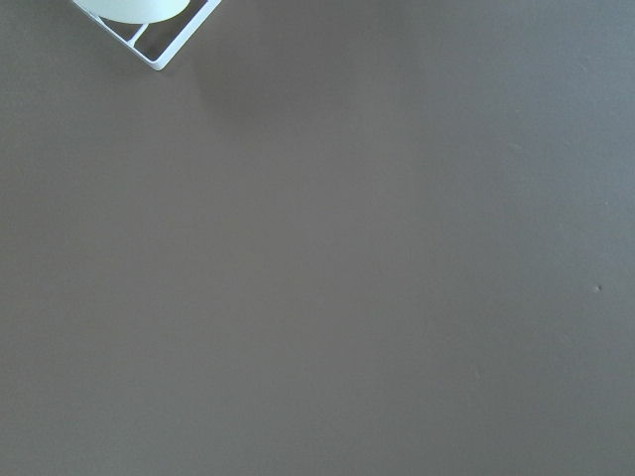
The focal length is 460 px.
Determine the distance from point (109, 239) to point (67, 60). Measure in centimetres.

14.8

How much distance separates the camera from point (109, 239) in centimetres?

36.6

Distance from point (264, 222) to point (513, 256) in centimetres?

20.8

